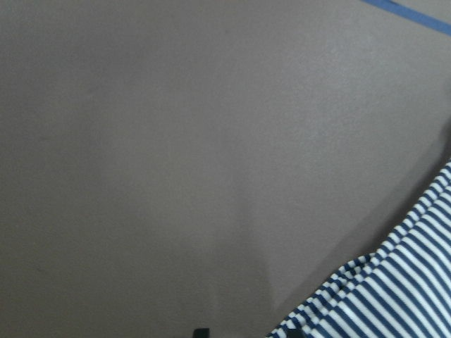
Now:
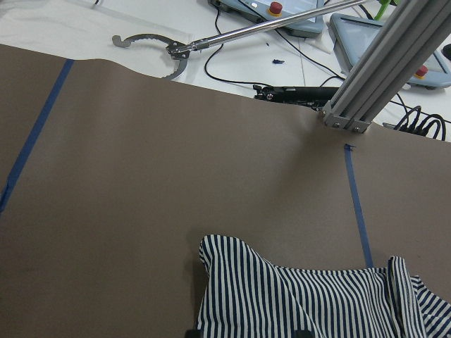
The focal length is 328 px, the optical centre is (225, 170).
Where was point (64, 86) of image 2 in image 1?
out of view
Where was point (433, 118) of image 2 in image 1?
out of view
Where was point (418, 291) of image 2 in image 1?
out of view
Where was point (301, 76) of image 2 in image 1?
out of view
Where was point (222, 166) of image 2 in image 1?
out of view
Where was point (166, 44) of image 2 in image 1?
out of view
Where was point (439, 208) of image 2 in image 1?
out of view
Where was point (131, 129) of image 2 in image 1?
out of view
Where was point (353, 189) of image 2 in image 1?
out of view
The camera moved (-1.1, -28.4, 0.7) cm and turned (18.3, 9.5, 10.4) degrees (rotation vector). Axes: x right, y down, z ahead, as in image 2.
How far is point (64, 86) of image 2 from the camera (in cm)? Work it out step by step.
In image 1: out of view, so can't triangulate
Depth by eye ≈ 41.4 cm
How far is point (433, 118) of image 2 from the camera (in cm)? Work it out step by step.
In image 1: out of view, so can't triangulate
Depth by eye ≈ 67.4 cm
